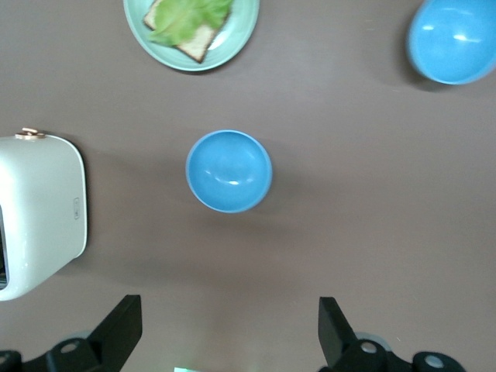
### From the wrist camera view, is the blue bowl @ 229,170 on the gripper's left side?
yes

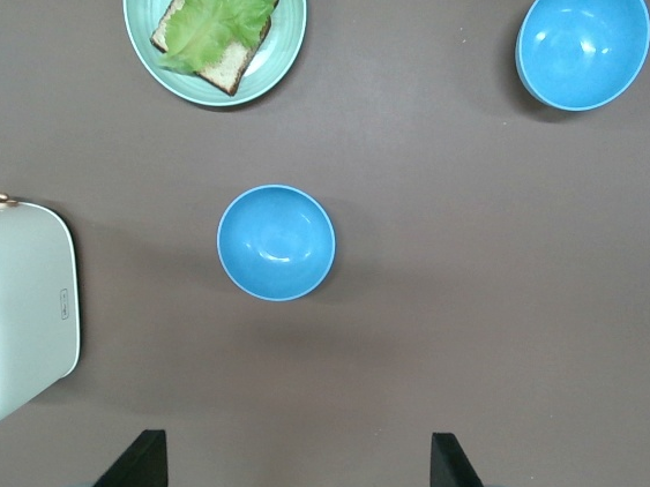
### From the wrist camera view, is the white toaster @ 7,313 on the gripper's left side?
yes

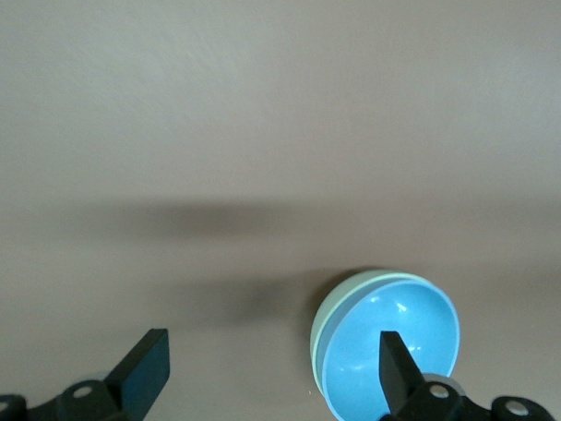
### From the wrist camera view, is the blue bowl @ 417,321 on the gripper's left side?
no

